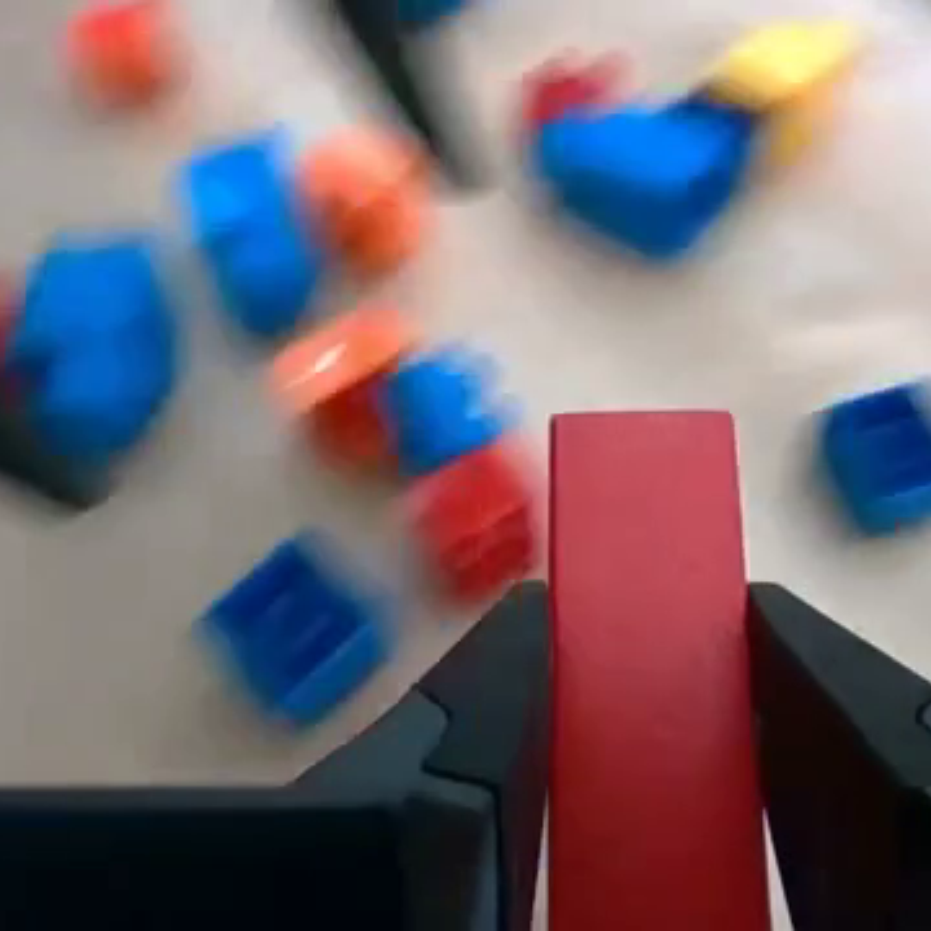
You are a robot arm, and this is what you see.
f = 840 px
Input: To stop the red block at [658, 839] from being pushed sideways into the blue cube at [296, 629], which side of the red block at [658, 839] should a stopper go on, left or right, as the camera sees it?
a: left
b: right
Output: a
Input: If crop_x is updated from the blue cube at [296, 629]'s center x to the red block at [658, 839]'s center x, does the crop move toward the right or left?
a: right
b: left
Output: a
